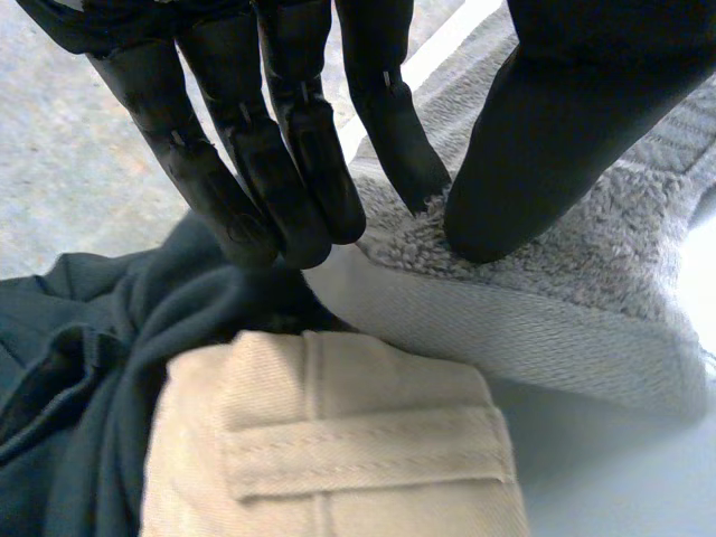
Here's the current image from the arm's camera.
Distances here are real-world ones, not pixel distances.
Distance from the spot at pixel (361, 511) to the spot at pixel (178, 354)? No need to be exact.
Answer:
8 cm
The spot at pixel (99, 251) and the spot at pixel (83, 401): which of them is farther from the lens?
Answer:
I think the spot at pixel (99, 251).
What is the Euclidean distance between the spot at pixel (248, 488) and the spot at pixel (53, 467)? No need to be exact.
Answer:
They're about 11 cm apart.
